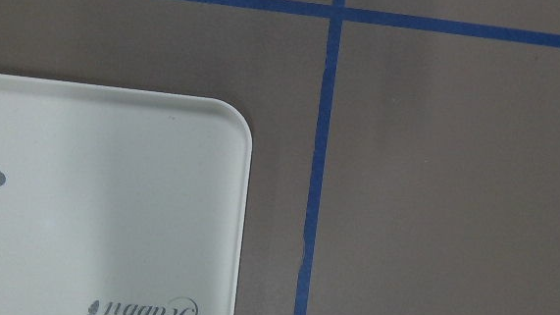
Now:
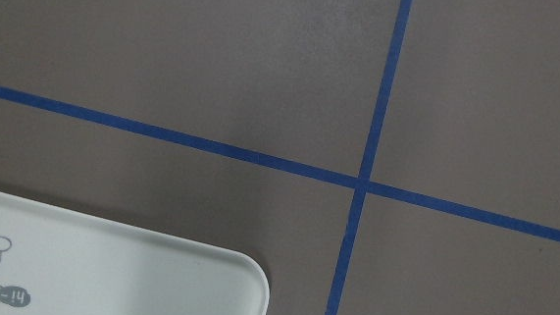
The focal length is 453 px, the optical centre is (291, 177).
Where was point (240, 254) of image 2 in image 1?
[214, 100]
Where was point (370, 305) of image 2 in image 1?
[359, 140]
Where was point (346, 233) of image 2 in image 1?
[326, 66]
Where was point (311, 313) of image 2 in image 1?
[299, 155]
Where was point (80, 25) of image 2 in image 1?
out of view
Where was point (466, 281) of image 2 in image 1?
[458, 101]
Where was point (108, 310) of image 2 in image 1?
[87, 178]
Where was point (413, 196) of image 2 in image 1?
[394, 18]
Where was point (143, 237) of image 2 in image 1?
[110, 98]
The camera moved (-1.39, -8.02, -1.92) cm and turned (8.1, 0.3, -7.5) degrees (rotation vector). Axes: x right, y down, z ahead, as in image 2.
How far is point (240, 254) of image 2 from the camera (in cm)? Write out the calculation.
Same point in image 1: (214, 100)
Lens distortion: small
With the camera's turn undone = (214, 100) rotated by (-8.1, -0.3, 7.5) degrees = (219, 155)
Shift in y = 155 - 254 = -99 px
Pixels from centre = 155 - 177 = -22 px
Depth = (focal length * move down - pixels from centre * move ahead) / shift = (453 * (-8.02) - (-22) * (-1.92)) / (-99) = (-3633.06 - 42.24) / (-99) = -3675.3 / (-99) = 37.1 cm
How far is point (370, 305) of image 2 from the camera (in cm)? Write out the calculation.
Same point in image 1: (359, 140)
Lens distortion: small
With the camera's turn undone = (359, 140) rotated by (-8.1, -0.3, 7.5) degrees = (357, 213)
Shift in y = 213 - 305 = -92 px
Pixels from centre = 213 - 177 = 36 px
Depth = (focal length * move down - pixels from centre * move ahead) / shift = (453 * (-8.02) - 36 * (-1.92)) / (-92) = (-3633.06 - (-69.12)) / (-92) = -3563.94 / (-92) = 38.7 cm
